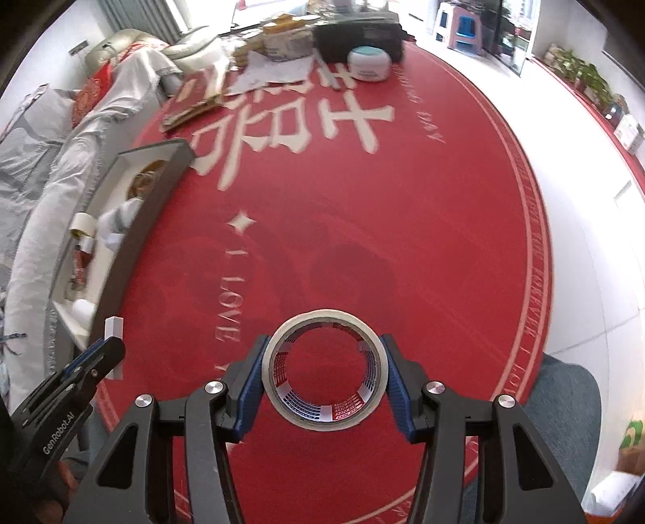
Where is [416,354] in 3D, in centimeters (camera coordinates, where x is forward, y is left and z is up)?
(16.3, -6.5, -5.7)

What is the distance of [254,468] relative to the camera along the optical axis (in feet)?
0.477

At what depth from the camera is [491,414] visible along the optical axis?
0.197 ft

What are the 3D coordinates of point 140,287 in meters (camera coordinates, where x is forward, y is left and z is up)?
(0.218, 0.203, -0.013)

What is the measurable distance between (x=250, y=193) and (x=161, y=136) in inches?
12.08

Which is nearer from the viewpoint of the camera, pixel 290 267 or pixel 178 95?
pixel 290 267

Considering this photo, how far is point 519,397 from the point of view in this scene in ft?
0.443

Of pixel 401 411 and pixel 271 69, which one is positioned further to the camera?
pixel 271 69

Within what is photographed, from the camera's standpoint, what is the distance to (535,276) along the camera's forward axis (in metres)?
0.166

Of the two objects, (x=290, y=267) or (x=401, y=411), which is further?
(x=290, y=267)

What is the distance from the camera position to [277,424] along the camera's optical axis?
0.158 m

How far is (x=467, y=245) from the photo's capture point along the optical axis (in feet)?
0.610

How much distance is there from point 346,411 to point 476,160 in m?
0.274

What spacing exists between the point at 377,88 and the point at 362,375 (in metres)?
0.371

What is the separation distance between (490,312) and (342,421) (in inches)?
5.88

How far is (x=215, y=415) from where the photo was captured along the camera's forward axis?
0.064 metres

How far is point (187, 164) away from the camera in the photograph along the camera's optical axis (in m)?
0.266

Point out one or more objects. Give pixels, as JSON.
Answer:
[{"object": "black box", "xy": [358, 34]}]
